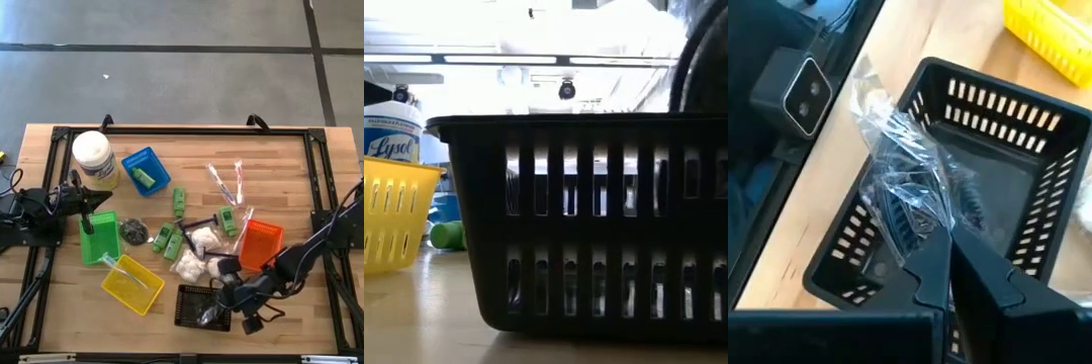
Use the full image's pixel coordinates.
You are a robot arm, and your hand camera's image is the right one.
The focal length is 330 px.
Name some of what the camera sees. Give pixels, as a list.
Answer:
- clear-wrapped black comb (910, 198)

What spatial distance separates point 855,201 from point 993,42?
0.590ft

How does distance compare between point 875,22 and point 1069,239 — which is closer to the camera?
point 1069,239

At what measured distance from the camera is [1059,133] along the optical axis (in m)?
0.194

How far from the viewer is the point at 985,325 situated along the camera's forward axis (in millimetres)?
67

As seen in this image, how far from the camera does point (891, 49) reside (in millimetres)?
270

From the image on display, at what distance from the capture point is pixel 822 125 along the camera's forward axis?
0.252 metres

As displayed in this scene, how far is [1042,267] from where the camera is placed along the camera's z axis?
15.5 centimetres

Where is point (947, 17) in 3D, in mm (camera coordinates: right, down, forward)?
(32, -140, 277)

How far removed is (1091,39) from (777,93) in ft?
0.652

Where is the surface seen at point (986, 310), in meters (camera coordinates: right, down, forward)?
(0.015, 0.026, 0.066)

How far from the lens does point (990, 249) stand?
0.085m

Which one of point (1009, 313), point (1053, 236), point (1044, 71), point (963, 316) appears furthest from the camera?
point (1044, 71)

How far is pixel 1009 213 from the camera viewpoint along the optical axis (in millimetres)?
214

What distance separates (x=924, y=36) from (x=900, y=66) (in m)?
0.035

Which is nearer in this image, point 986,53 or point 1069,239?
point 1069,239

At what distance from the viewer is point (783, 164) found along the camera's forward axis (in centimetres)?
24.0

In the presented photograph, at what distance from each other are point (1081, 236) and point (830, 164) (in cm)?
17.6
